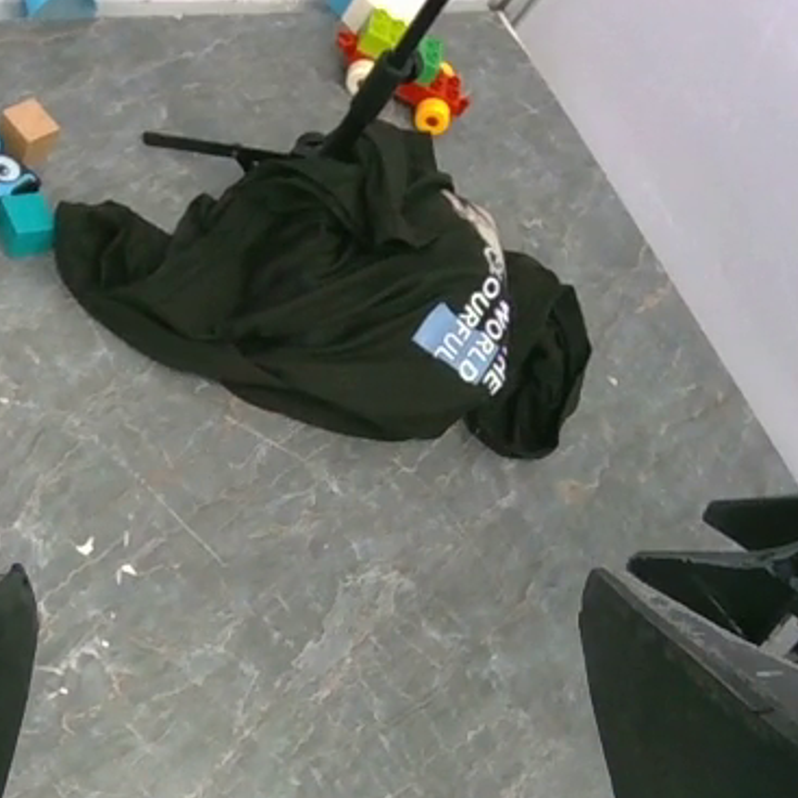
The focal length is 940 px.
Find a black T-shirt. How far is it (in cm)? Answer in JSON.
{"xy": [333, 290], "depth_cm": 57.5}
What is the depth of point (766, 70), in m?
0.77
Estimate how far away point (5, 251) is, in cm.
54.0
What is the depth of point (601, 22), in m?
0.86
